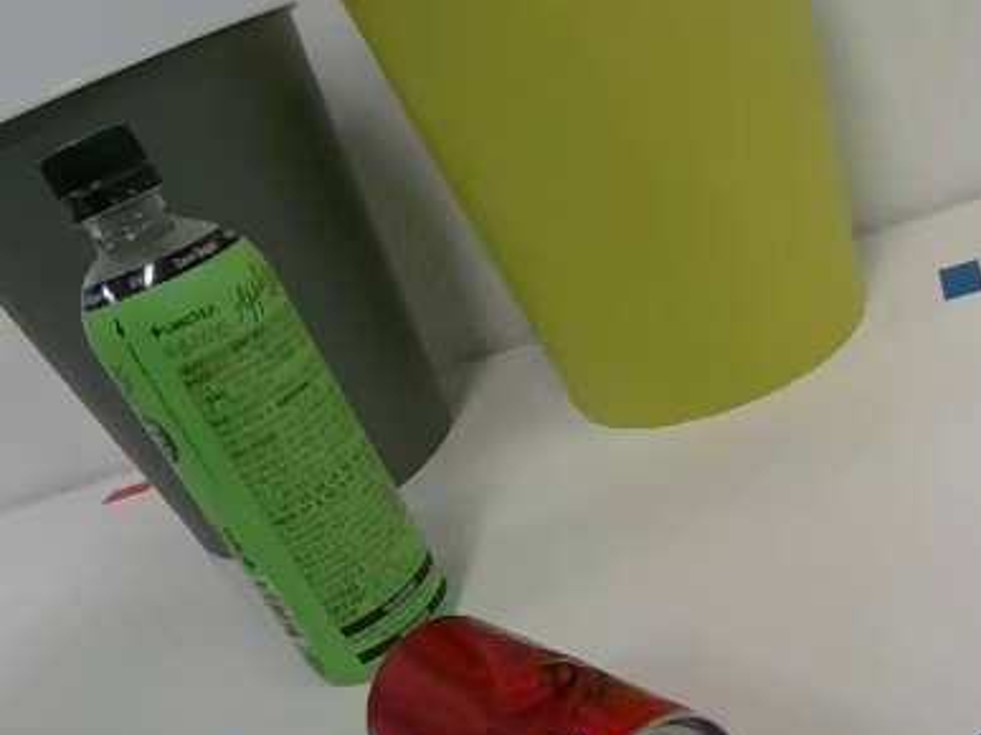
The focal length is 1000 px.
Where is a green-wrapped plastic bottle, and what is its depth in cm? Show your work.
Pixel: (201, 340)
Edges: (163, 449), (316, 344)
Apparent span = √((316 − 163)² + (449 − 344)²) = 186 px
Physical span ≈ 6.2 cm
Depth = focal length × physical span / apparent span = 1000 × 6.2 / 186 = 33.3 cm
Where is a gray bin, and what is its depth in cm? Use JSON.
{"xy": [247, 125], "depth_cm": 43.4}
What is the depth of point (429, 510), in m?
0.49
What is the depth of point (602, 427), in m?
0.49
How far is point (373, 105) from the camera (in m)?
0.58
